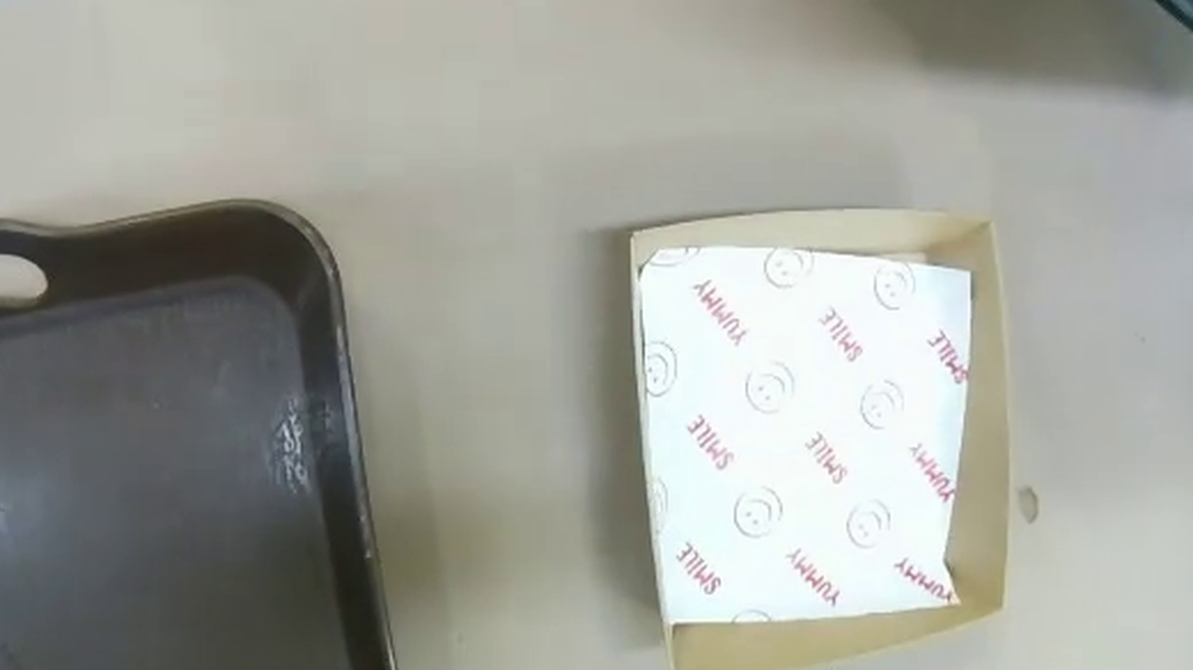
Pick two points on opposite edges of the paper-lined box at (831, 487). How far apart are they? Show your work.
Real size ≈ 15.4 cm
Edges: (809, 212), (846, 656)
Apparent size = √((846 − 809)² + (656 − 212)²) = 446 px
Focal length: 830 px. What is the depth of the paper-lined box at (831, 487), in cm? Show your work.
Distance from the camera = focal length × real size ÷ apparent size = 830 × 15.4 ÷ 446 = 28.7 cm
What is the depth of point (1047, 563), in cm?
31.4
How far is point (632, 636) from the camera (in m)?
0.284
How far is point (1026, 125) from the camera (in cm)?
28.5
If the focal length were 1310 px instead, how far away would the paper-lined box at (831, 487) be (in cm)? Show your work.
Distance from the camera = focal length × real size ÷ apparent size = 1310 × 15.4 ÷ 446 = 45.2 cm
